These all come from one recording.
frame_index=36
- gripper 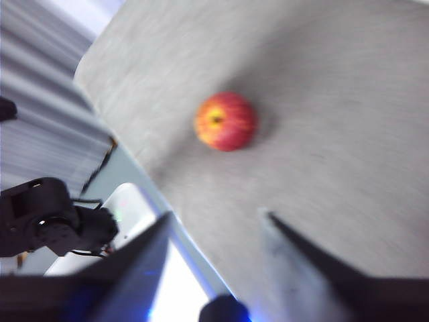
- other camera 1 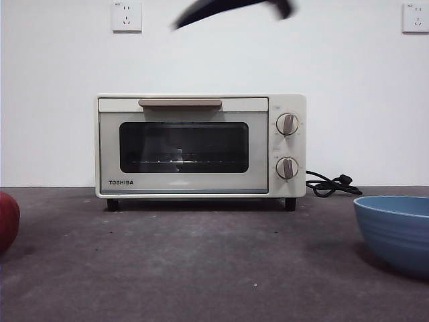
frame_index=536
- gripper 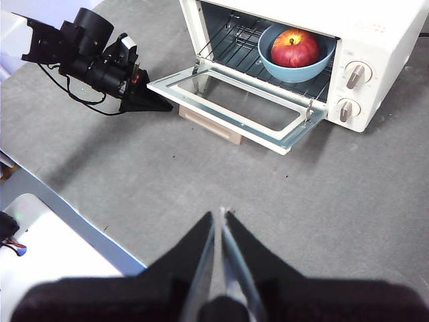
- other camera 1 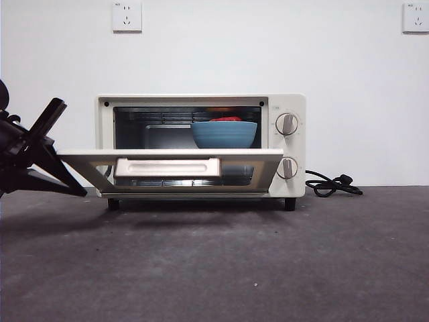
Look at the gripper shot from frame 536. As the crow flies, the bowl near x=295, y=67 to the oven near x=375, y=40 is 12 cm.
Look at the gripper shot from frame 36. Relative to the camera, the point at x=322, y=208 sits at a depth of 33 cm.
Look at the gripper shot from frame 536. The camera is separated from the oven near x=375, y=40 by 38 cm.
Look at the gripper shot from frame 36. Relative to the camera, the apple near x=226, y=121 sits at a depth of 35 cm.
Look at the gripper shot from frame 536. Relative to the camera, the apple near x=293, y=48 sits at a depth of 47 cm.
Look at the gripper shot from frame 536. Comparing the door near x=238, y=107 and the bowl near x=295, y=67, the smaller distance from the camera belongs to the bowl.
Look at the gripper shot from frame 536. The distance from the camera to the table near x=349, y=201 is 49 cm.
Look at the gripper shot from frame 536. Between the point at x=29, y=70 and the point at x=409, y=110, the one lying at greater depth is the point at x=29, y=70.
